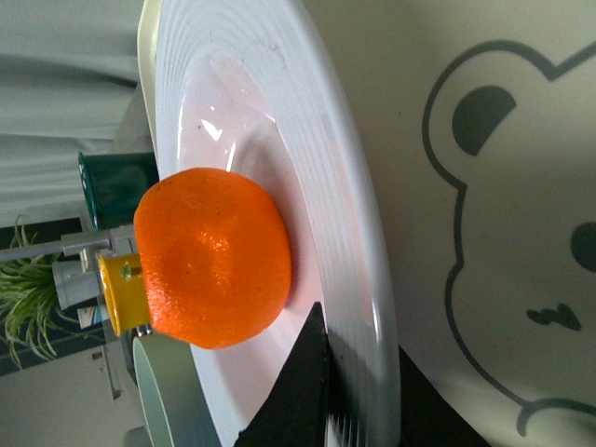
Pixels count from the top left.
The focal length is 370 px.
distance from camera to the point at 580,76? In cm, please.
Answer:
6.7 centimeters.
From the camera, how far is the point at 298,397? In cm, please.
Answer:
6.5 centimeters.
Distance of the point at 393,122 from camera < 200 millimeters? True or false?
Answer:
True.
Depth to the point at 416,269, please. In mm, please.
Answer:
108 millimeters.
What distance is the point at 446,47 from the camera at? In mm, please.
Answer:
87 millimeters.
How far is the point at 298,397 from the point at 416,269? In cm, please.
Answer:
5.8 centimeters.
